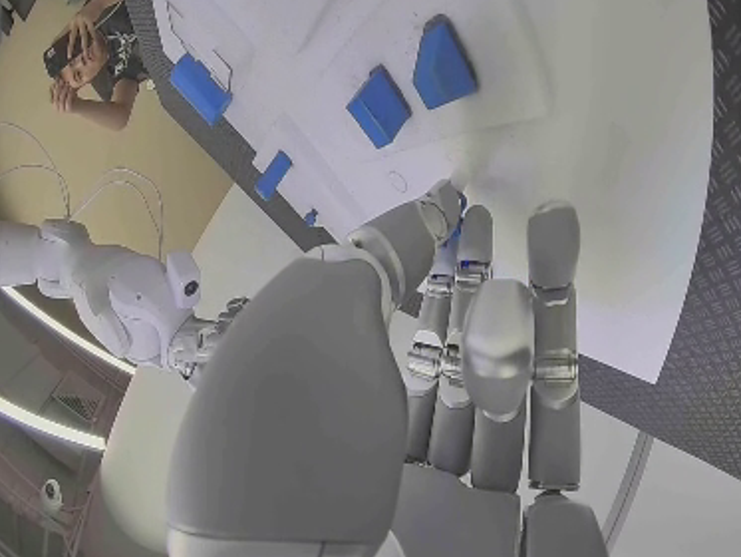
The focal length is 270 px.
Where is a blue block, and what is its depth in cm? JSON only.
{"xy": [378, 106], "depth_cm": 9.7}
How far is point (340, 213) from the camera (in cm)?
26.3
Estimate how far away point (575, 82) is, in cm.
5.9
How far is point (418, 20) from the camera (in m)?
0.07
